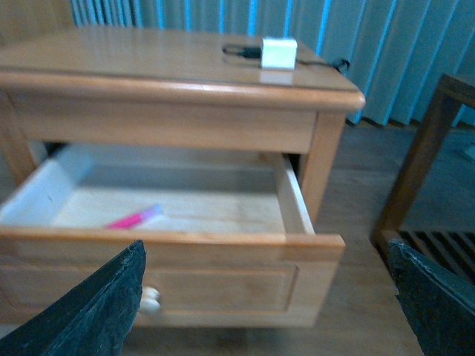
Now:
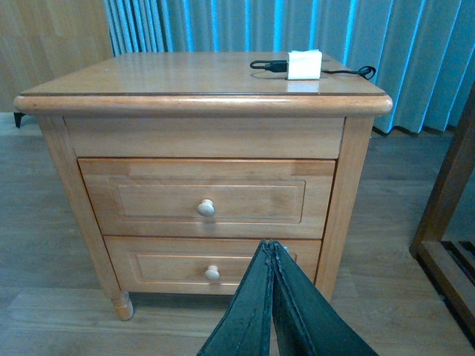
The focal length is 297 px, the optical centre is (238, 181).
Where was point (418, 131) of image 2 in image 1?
[384, 124]
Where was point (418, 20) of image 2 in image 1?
[390, 13]
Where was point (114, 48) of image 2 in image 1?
[76, 16]
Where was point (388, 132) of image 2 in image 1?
[356, 122]
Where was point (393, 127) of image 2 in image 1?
[361, 118]
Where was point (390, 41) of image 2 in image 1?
[362, 32]
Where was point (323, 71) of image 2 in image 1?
[297, 61]
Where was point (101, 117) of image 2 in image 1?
[55, 98]
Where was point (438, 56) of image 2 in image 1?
[406, 51]
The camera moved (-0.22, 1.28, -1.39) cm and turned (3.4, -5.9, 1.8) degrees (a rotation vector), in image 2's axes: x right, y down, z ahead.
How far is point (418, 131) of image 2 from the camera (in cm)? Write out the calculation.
Same point in image 1: (384, 124)
Lens distortion: small
Corrected for the turn = (384, 124) rotated by (-3.4, 5.9, -1.8) degrees = (421, 134)
Shift in x = 421 − 418 = 3 px, too small to triangulate
Depth by eye ≈ 149.9 cm
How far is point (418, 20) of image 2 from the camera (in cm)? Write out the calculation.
Same point in image 1: (390, 13)
Lens distortion: small
Corrected for the turn = (390, 13) rotated by (-3.4, 5.9, -1.8) degrees = (420, 21)
Shift in x = 420 − 418 = 2 px, too small to triangulate
Depth by eye ≈ 126.0 cm
